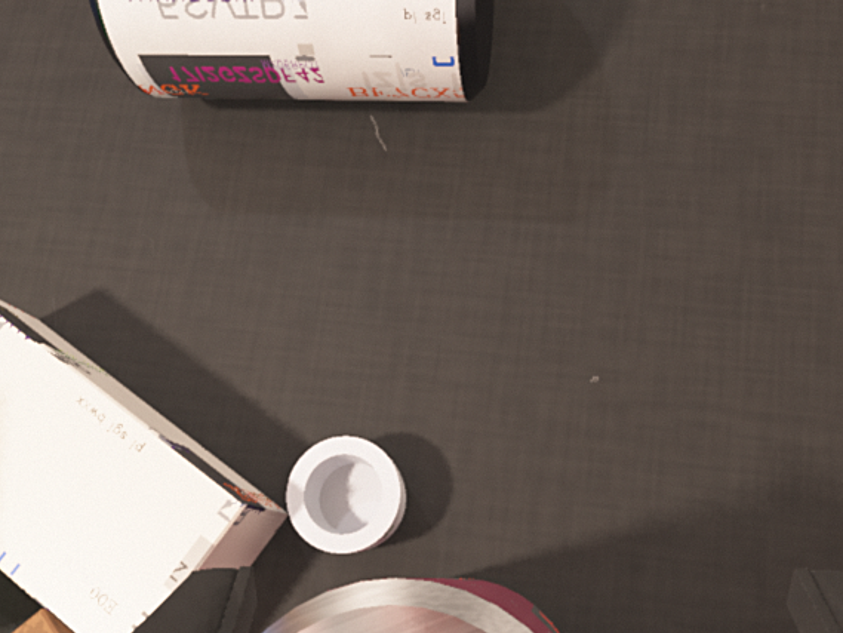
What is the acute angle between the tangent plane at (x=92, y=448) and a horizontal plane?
0°
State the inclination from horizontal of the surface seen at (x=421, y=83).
88°
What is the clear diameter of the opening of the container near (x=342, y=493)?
2.3 centimeters
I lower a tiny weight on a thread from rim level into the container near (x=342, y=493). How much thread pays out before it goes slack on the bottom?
1.5 centimeters
